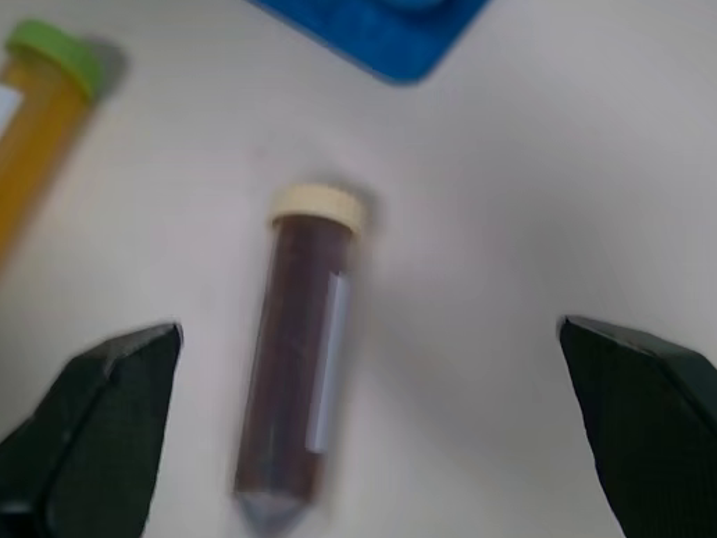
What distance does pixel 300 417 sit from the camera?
0.169 m

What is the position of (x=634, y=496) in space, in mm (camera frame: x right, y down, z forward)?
(39, 32, 78)

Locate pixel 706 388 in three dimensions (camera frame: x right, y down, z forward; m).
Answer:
(0.043, 0.015, 0.069)

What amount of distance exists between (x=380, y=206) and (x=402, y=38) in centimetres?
7.9

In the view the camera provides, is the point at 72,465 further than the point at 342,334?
No

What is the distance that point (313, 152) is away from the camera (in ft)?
0.731

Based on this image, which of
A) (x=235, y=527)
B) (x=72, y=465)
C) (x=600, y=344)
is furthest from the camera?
(x=235, y=527)

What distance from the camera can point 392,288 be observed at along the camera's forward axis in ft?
0.672

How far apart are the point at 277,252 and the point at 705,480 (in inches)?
5.59

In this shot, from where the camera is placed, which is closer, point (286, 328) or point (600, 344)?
point (600, 344)

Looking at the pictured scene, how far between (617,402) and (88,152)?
0.692ft

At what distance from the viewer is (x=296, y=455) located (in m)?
0.165

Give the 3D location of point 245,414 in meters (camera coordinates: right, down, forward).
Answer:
(-0.040, 0.051, 0.189)

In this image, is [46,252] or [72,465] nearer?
[72,465]

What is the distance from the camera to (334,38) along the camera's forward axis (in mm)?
238

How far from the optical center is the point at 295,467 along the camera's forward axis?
164 millimetres

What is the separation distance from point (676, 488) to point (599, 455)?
0.019 meters

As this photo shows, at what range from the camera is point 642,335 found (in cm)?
8.5

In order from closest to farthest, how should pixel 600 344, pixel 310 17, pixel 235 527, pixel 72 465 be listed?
pixel 72 465 < pixel 600 344 < pixel 235 527 < pixel 310 17

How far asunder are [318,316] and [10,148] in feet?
0.417

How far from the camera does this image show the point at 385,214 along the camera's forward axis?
21.5cm

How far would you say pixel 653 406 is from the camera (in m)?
0.074
